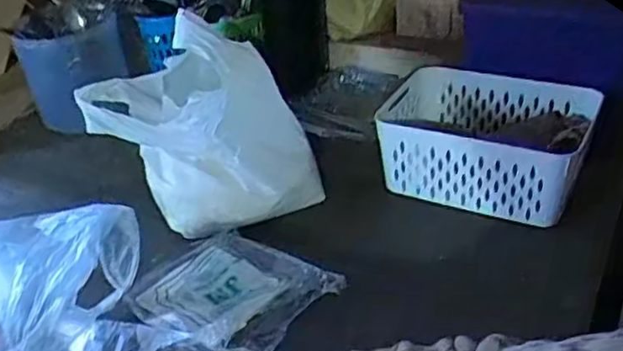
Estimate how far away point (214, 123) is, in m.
0.63
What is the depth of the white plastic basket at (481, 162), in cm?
72.7
